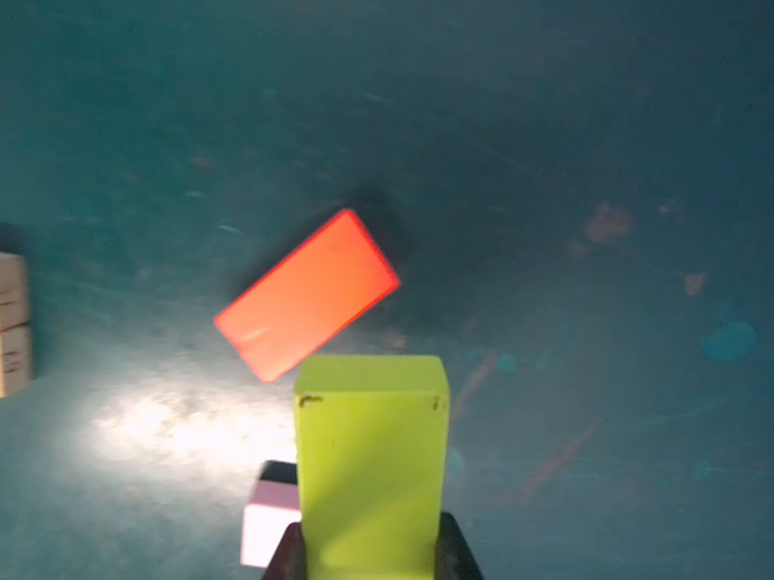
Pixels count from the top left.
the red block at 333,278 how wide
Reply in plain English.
It's about 2.9 centimetres across.
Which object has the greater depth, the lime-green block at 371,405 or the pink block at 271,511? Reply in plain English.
The pink block.
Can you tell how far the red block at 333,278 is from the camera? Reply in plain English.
13.1 centimetres, roughly.
